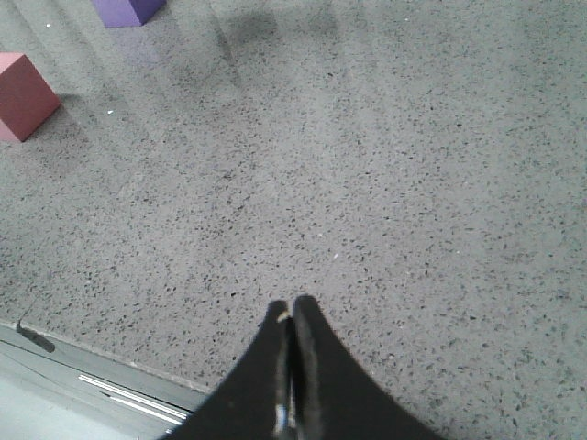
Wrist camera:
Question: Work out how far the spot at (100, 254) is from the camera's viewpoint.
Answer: 12.1 inches

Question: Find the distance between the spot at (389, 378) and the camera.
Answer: 8.0 inches

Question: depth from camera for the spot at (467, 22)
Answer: 14.5 inches

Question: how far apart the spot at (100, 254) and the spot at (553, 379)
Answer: 10.7 inches

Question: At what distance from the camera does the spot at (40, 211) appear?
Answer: 14.1 inches

